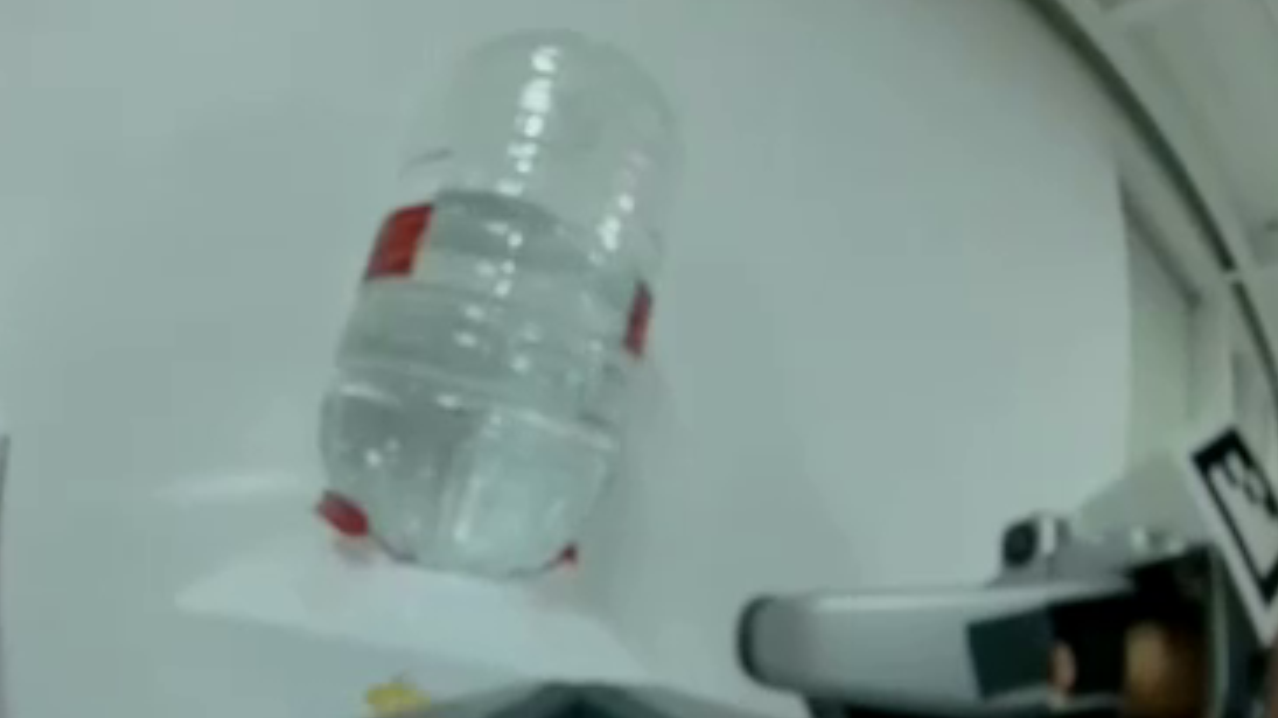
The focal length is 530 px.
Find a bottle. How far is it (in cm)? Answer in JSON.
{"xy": [495, 334], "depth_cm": 34.3}
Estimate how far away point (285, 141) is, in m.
0.558
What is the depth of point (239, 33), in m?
0.546
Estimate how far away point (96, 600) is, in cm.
47.5
